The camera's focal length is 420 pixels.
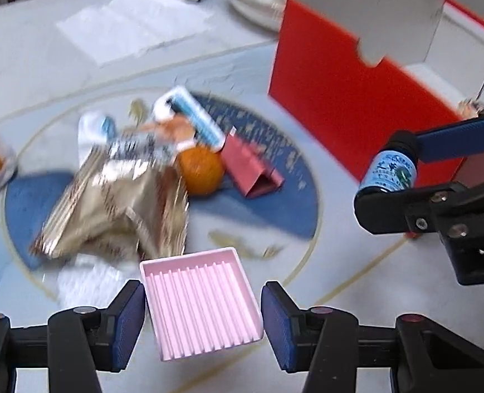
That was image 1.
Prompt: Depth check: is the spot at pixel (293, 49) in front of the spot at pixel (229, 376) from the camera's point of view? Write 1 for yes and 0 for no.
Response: 0

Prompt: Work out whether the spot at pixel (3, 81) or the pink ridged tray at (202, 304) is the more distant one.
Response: The spot at pixel (3, 81).

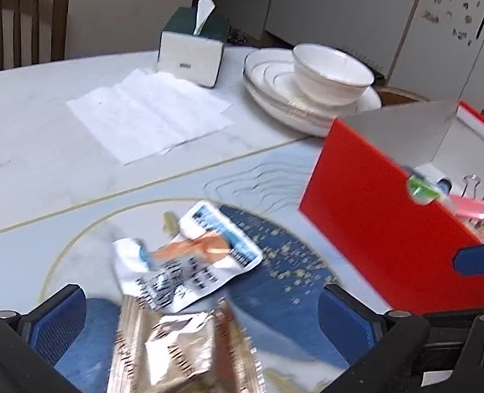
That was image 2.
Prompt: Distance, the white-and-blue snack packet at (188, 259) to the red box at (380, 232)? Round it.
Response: 16 centimeters.

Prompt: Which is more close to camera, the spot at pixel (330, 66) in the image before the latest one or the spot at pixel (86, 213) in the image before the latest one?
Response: The spot at pixel (86, 213) in the image before the latest one.

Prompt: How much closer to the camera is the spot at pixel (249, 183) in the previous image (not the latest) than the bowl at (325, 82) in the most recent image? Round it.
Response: 19 centimeters.

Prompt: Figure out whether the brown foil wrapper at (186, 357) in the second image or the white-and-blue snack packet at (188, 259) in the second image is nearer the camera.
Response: The brown foil wrapper.

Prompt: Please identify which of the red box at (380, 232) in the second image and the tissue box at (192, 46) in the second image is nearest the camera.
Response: The red box.

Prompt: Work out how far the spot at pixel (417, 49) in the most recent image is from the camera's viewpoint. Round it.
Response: 194 centimeters.

